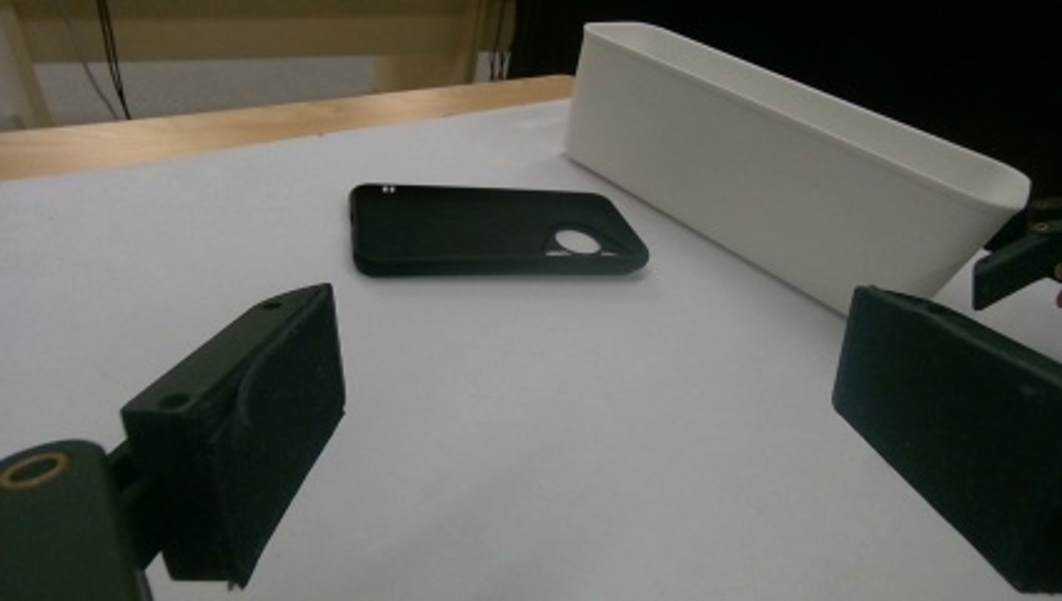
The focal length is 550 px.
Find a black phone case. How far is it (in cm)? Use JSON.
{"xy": [432, 231], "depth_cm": 30.8}
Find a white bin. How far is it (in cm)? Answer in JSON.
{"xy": [850, 201], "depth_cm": 30.0}
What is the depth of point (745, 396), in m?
0.259
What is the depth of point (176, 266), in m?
0.246
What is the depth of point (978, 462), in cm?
7.4
